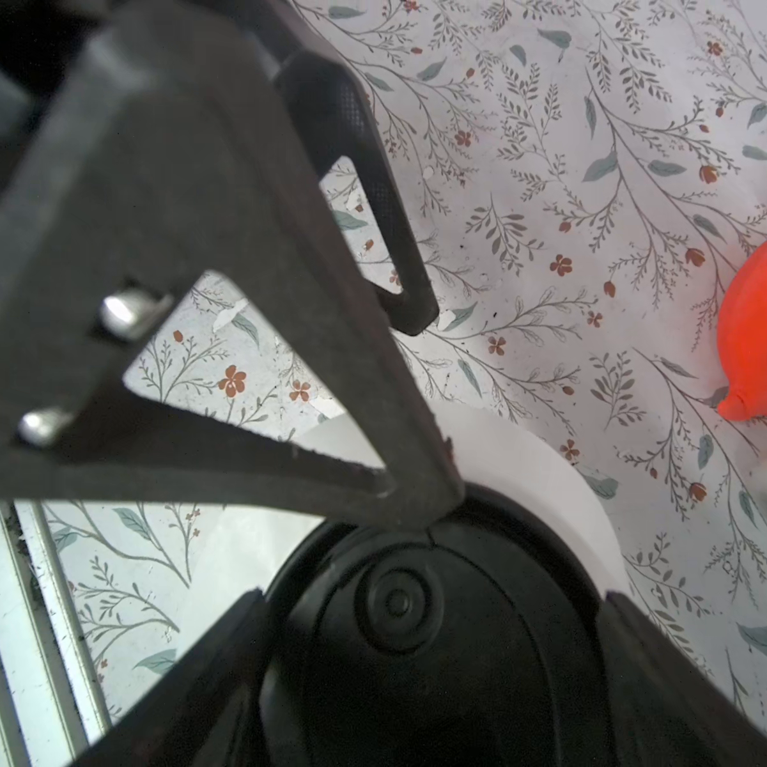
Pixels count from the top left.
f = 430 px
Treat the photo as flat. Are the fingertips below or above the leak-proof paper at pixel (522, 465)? Below
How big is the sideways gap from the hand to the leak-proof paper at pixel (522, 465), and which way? Right by 22 mm
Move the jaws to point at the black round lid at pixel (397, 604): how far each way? Left by 8 mm, then up by 11 mm
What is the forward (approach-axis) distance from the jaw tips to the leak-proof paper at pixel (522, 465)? About 29 mm
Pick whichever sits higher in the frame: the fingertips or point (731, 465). Point (731, 465)
